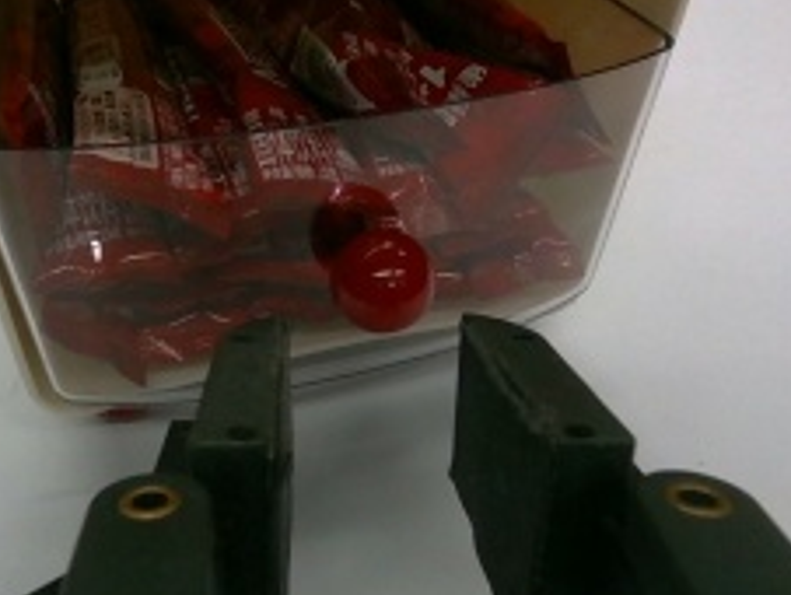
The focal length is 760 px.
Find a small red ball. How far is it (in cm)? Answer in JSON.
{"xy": [383, 267], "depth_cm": 12.0}
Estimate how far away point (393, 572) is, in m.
0.151
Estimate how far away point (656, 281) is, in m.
0.213
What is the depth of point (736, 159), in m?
0.258
